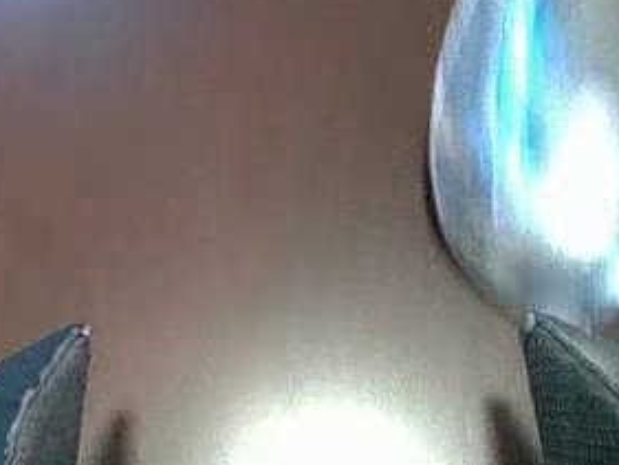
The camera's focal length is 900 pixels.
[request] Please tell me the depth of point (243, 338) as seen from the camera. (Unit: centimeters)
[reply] 12.9 centimeters
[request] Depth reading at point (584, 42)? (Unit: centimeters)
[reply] 12.9 centimeters
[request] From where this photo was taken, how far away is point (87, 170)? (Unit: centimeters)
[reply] 13.8 centimeters
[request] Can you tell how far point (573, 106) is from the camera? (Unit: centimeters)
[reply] 12.6 centimeters
